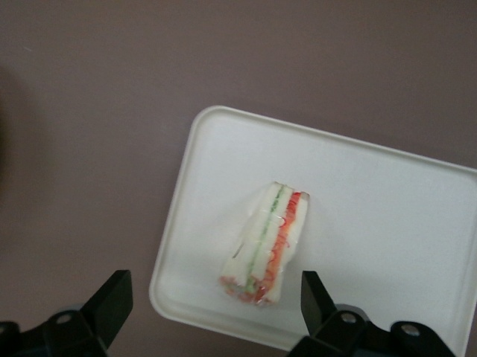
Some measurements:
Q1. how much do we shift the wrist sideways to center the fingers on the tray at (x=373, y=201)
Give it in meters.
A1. Around 0.175m to the right.

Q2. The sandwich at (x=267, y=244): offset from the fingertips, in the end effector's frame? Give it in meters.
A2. Go 0.041m to the right, 0.033m down and 0.129m forward.

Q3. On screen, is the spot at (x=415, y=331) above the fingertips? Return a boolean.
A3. False.

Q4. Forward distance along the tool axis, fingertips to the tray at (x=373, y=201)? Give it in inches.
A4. Roughly 7.5in.

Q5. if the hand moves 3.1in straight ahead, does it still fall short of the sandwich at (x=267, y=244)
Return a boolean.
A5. True

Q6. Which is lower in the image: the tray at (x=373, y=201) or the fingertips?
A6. In the image, the fingertips appear lower than the tray at (x=373, y=201).

